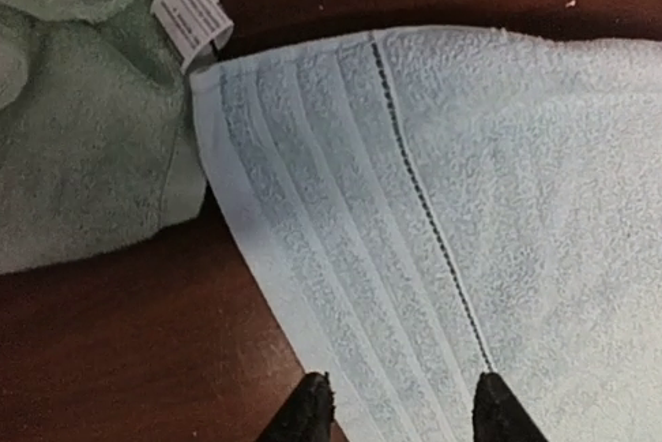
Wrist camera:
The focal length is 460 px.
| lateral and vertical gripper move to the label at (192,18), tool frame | 70 mm to the left and 72 mm up |
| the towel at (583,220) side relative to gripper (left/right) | right |
